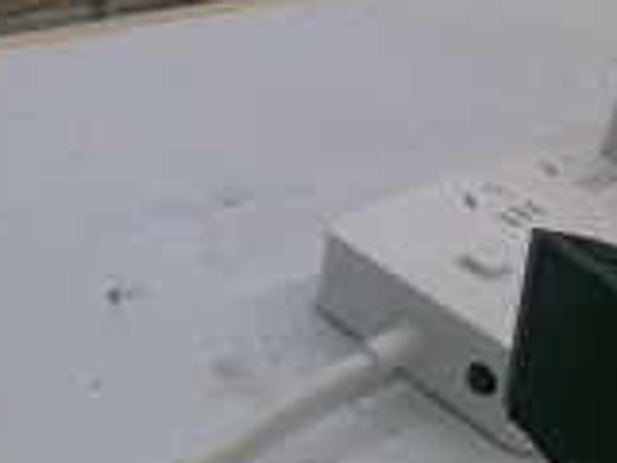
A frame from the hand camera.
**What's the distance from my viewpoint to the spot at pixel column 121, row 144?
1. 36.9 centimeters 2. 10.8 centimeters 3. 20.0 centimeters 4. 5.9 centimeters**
1. 36.9 centimeters

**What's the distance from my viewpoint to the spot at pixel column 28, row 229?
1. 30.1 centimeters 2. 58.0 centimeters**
1. 30.1 centimeters

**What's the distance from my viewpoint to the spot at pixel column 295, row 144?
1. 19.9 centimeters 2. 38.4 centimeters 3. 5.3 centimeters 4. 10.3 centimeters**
2. 38.4 centimeters

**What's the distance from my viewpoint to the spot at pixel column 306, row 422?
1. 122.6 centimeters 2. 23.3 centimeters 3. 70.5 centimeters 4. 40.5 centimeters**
2. 23.3 centimeters

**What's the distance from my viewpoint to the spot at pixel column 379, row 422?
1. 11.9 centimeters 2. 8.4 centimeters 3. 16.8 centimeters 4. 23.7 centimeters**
4. 23.7 centimeters

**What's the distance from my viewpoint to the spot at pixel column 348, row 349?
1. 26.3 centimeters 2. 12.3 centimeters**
1. 26.3 centimeters

